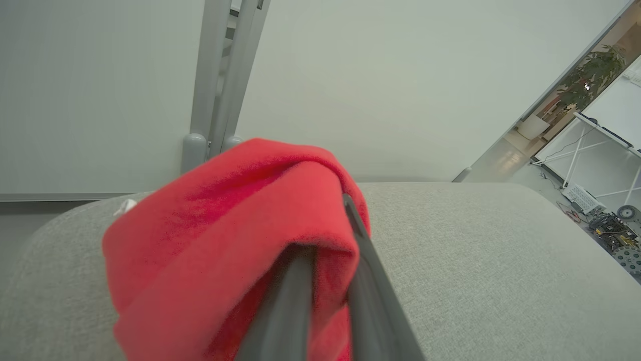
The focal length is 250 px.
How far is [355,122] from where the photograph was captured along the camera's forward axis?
0.57 metres

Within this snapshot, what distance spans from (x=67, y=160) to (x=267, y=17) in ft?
1.32

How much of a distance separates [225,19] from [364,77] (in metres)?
0.27

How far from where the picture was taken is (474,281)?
0.26 m

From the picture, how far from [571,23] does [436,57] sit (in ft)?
1.30

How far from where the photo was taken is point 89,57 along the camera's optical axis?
311mm

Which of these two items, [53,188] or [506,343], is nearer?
[506,343]

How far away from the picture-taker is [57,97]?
12.86 inches

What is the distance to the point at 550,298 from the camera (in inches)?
11.52

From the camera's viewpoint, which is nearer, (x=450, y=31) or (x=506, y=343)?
(x=506, y=343)

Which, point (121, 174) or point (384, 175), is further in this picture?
point (384, 175)

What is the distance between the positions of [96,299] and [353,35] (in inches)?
18.50

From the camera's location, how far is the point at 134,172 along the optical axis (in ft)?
1.49

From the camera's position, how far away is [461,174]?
95.8 centimetres

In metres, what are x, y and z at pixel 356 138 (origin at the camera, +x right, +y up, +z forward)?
(0.091, 0.102, 0.609)

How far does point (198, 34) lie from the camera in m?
0.34

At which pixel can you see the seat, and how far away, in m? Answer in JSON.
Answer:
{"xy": [475, 260], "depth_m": 0.289}

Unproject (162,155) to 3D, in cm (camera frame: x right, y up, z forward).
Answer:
(-29.2, 4.5, 45.2)
